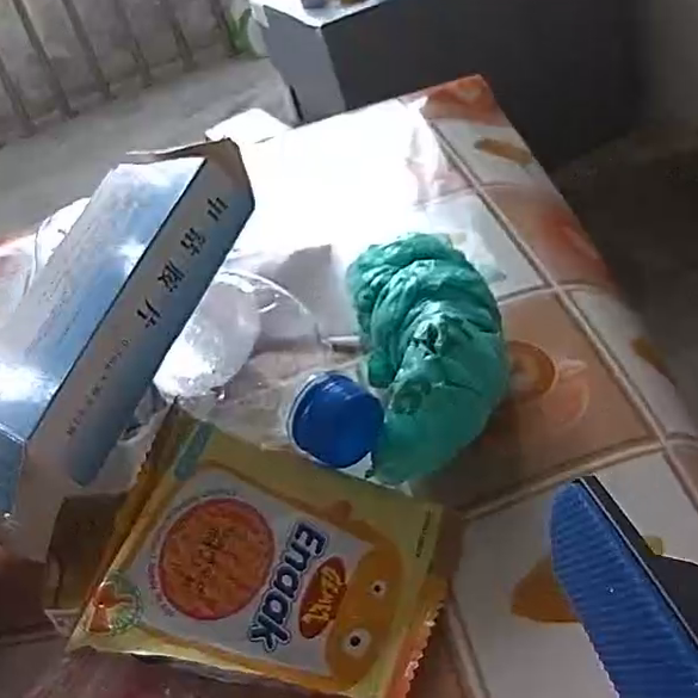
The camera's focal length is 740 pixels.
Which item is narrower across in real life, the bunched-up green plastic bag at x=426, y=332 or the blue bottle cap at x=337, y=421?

The blue bottle cap

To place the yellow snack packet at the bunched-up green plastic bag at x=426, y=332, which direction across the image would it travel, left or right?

Right

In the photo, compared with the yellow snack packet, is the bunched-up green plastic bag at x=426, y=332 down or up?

Up

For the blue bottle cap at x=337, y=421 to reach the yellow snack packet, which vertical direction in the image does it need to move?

Down

